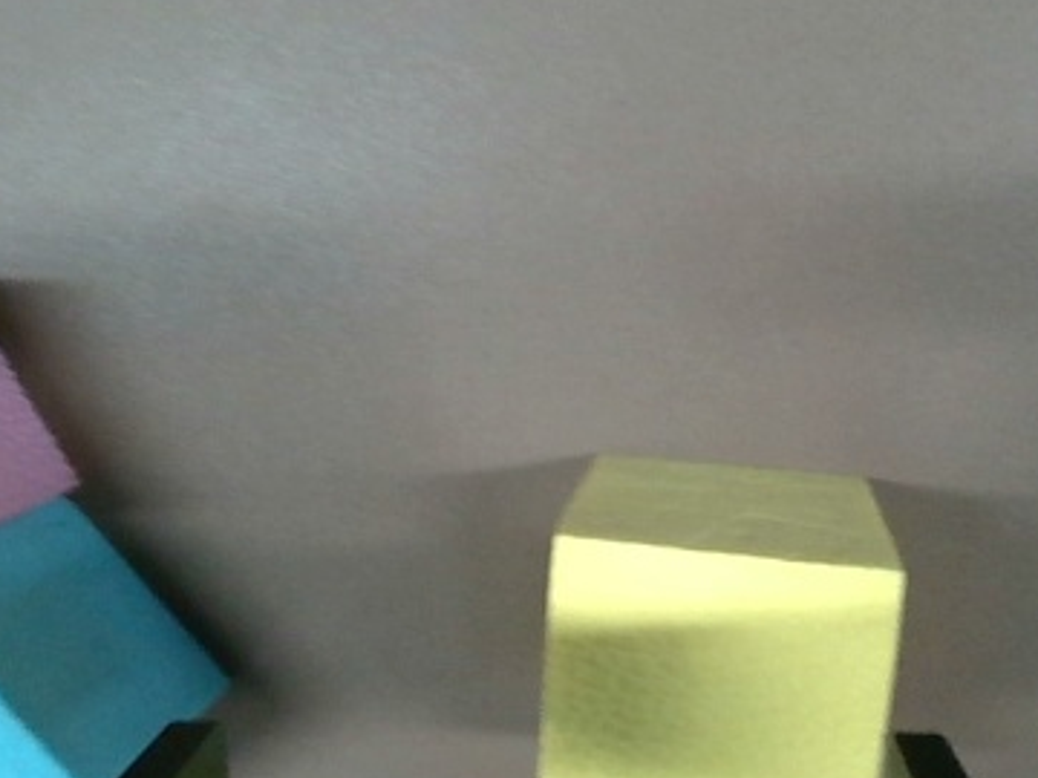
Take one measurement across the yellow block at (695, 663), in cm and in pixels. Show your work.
Real span ≈ 5.9 cm
Opposite edges: (550, 646), (890, 687)
Span in pixels = √((890 - 550)² + (687 - 646)²) = 342 px
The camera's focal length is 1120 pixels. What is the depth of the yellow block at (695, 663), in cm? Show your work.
Distance = focal length · real span / span in pixels = 1120 · 5.9 / 342 = 19.3 cm
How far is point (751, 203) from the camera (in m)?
0.242
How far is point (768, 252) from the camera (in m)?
0.243
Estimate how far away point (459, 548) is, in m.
0.261
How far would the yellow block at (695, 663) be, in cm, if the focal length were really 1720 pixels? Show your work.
Distance = focal length · real span / span in pixels = 1720 · 5.9 / 342 = 29.7 cm
